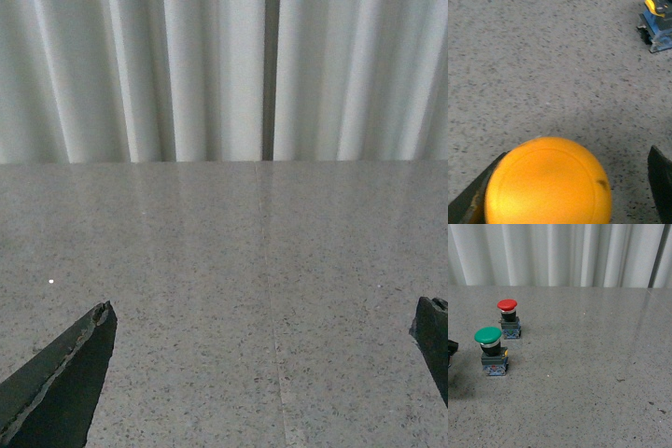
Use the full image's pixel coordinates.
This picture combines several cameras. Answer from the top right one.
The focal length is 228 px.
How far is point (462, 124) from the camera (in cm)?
16.4
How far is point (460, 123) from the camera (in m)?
0.165
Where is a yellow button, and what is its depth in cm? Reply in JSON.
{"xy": [547, 190], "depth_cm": 6.6}
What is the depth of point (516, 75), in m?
0.180
